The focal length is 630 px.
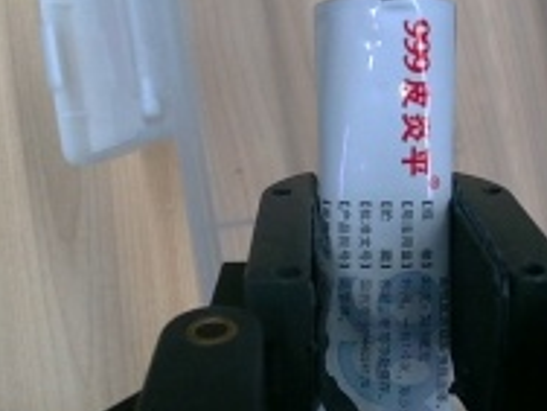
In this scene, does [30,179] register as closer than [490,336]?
No

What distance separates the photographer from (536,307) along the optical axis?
72 millimetres

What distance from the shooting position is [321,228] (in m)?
0.096

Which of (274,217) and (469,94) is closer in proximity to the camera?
(274,217)

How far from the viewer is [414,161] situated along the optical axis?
3.58 inches

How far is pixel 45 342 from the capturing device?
0.798 feet

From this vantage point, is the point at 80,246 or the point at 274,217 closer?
the point at 274,217

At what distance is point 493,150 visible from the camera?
10.21 inches

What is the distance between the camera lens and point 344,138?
9.2cm

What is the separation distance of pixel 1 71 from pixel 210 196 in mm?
91

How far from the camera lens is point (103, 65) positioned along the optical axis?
0.618 ft

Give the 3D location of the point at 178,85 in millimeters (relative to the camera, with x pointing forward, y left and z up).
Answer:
(154, 22, 29)

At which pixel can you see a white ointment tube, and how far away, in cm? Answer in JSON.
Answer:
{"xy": [382, 106], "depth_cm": 9.1}

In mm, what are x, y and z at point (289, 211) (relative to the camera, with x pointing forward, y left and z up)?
(94, -3, -1)

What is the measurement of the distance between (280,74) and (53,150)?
9.1cm

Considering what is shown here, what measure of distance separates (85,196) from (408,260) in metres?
0.179

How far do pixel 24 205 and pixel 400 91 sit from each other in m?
0.190

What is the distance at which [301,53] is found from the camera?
254mm
